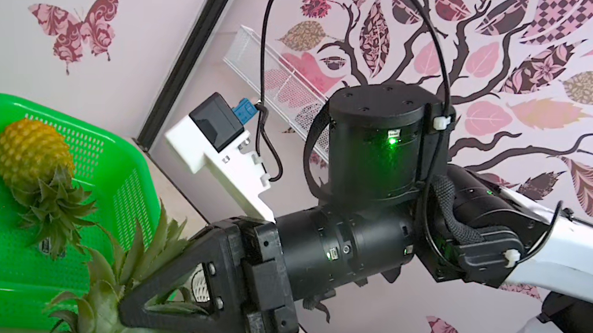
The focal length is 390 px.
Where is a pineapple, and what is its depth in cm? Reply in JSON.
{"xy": [33, 153], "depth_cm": 55.0}
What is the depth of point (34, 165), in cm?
54.0
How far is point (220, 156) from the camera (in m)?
0.25
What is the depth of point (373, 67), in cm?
74.7
